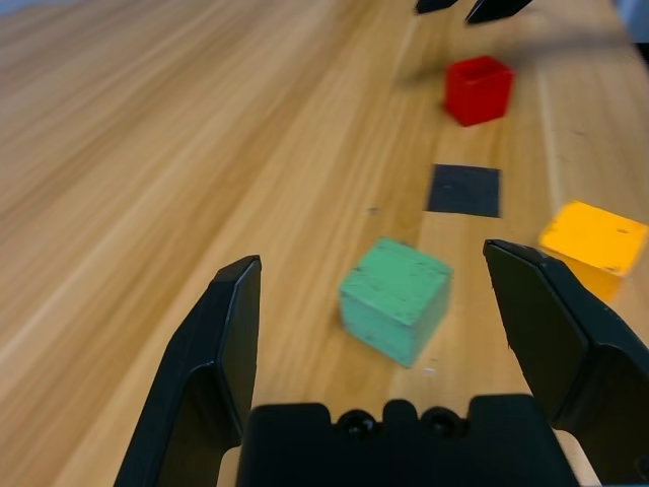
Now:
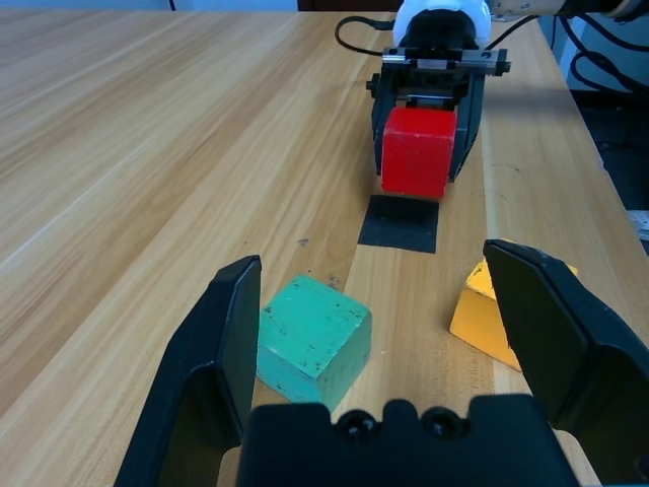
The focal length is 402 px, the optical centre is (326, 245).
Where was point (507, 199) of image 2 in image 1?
[570, 163]
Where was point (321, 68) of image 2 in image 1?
[370, 41]
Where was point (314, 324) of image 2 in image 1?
[402, 280]
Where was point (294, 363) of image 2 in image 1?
[389, 314]
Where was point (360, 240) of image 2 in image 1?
[426, 208]
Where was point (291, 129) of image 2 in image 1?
[348, 104]
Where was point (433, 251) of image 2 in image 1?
[499, 215]
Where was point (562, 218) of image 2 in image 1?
[628, 180]
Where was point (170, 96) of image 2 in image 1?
[227, 78]
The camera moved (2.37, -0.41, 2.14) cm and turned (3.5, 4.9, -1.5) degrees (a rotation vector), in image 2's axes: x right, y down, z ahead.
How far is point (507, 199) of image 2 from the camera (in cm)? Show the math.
In image 1: (570, 163)
Lens distortion: small
With the camera's turn undone = (570, 163) rotated by (-3.5, -4.9, 1.5) degrees = (525, 197)
Shift in x = 525 - 507 = 18 px
Pixels from centre = 525 - 326 = 199 px
Depth = (focal length · move right - pixels from centre · move ahead) / shift = (402 · 2.37 - 199 · 2.14) / 18 = (952.74 - 425.86) / 18 = 526.88 / 18 = 29.3 cm
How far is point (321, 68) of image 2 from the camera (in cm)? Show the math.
In image 1: (370, 41)
Lens distortion: small
With the camera's turn undone = (370, 41) rotated by (-3.5, -4.9, 1.5) degrees = (340, 73)
Shift in x = 340 - 321 = 19 px
Pixels from centre = 340 - 326 = 14 px
Depth = (focal length · move right - pixels from centre · move ahead) / shift = (402 · 2.37 - 14 · 2.14) / 19 = (952.74 - 29.96) / 19 = 922.78 / 19 = 48.6 cm
